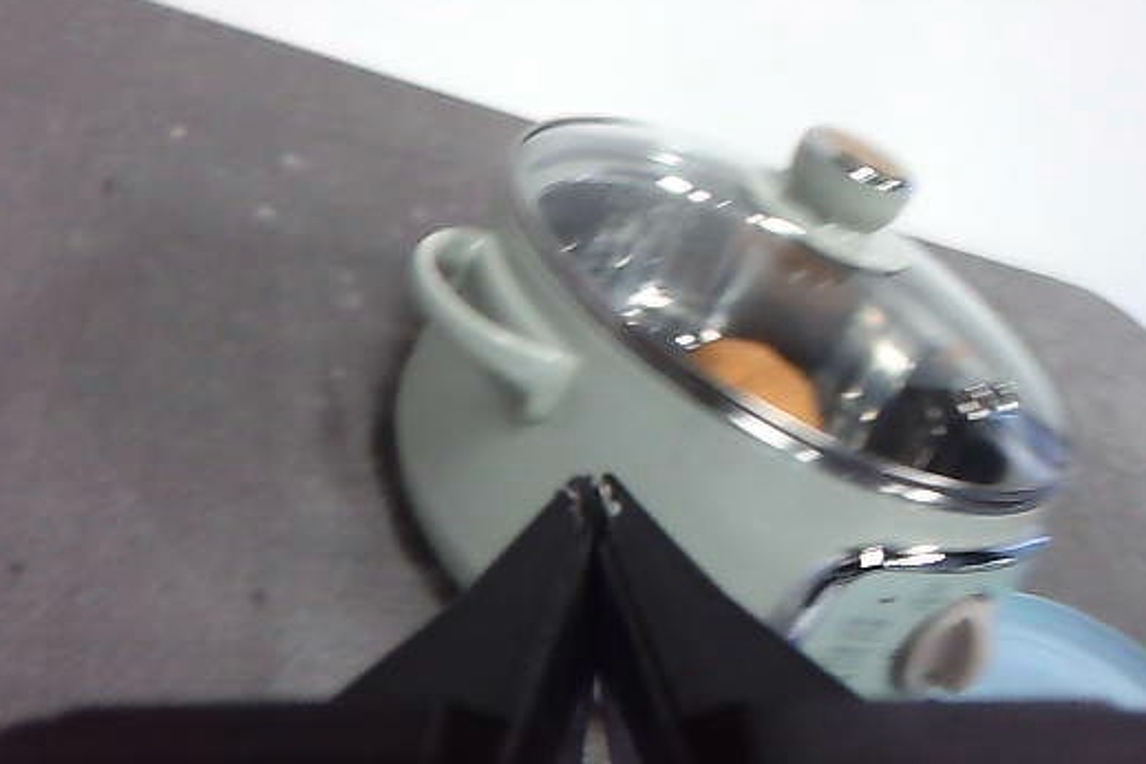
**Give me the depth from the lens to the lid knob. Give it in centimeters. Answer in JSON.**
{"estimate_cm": 34.9}

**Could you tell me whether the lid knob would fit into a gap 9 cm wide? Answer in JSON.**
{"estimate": true}

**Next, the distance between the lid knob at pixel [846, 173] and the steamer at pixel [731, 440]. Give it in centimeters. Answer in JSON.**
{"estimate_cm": 11.6}

